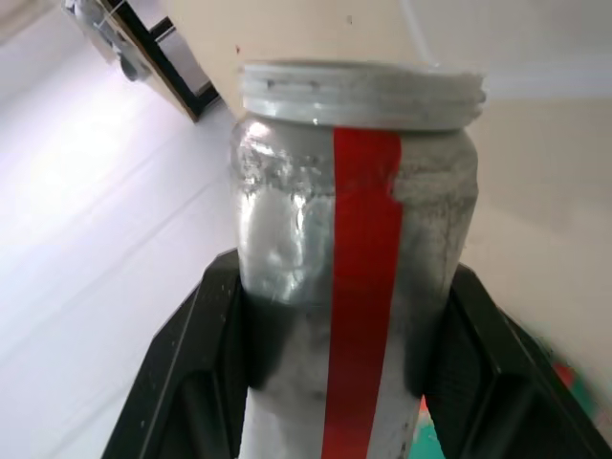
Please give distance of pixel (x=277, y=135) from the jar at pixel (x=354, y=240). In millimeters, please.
It comes to 21 millimeters.
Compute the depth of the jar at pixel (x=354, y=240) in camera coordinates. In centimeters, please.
That's 6.0 centimeters.
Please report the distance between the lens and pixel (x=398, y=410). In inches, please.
It's 3.0 inches away.
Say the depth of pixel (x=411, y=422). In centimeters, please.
It's 8.4 centimeters away.
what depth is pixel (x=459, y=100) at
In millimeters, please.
Depth: 62 millimeters.
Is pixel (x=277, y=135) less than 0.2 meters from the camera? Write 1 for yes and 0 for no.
1
